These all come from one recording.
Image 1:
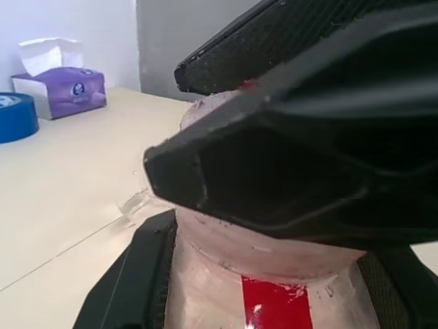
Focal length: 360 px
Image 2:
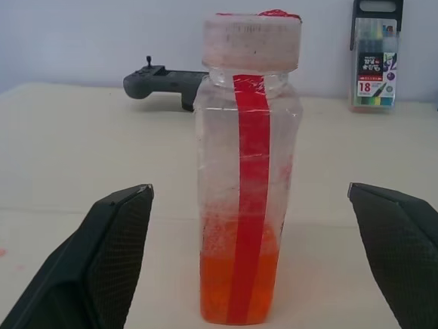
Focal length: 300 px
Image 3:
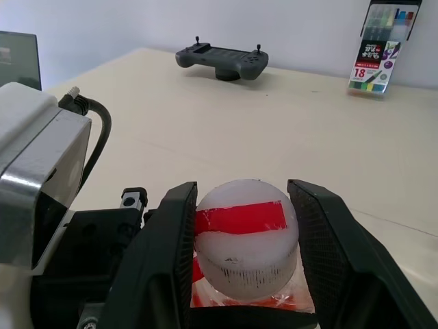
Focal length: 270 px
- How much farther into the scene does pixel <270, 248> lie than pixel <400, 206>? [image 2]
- 6.9 cm
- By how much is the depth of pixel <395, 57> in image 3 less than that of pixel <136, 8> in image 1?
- 32.5 cm
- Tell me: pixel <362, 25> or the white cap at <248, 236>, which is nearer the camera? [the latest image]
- The white cap at <248, 236>
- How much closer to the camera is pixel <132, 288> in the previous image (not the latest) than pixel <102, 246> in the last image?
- 3.0 cm
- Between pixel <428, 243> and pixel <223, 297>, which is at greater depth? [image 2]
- Pixel <223, 297>
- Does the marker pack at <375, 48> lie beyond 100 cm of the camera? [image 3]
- No
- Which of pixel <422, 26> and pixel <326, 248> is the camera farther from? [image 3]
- Pixel <422, 26>
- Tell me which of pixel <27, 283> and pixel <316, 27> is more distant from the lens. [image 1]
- Pixel <27, 283>
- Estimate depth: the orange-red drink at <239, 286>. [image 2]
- 15.3 cm
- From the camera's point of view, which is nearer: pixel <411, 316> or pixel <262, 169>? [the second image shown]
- Pixel <411, 316>
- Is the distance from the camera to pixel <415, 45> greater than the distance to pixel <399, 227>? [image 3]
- Yes
